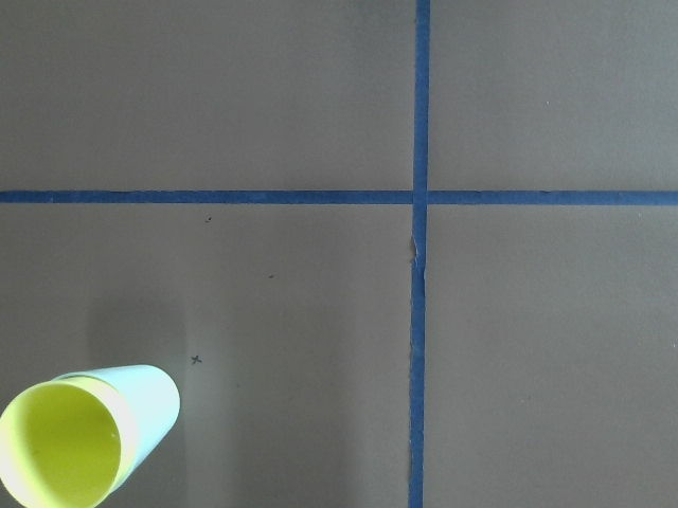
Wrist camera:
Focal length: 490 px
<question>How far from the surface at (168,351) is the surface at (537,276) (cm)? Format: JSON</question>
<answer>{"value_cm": 27.6}</answer>
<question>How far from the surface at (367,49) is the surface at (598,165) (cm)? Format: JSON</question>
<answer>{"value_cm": 18.6}</answer>
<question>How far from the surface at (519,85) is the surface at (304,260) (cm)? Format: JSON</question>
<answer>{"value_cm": 20.1}</answer>
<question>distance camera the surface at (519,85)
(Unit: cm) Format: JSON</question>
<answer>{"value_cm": 35.3}</answer>
